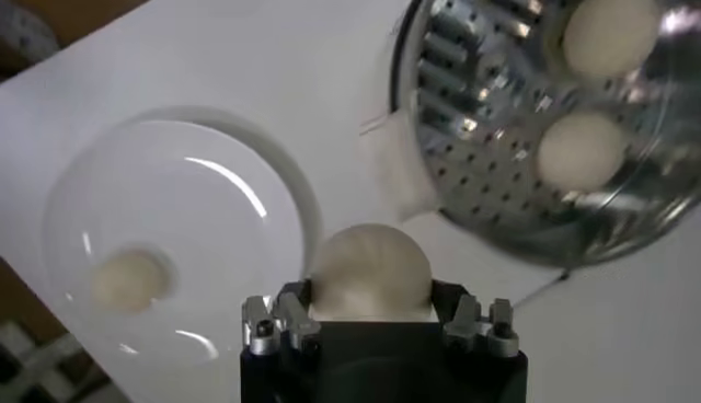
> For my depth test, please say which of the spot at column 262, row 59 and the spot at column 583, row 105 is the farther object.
The spot at column 262, row 59.
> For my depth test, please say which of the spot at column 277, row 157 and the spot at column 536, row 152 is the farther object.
The spot at column 277, row 157.
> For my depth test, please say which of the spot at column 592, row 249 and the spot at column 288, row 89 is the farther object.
The spot at column 288, row 89.
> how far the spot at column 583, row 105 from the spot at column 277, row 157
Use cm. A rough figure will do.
35cm.
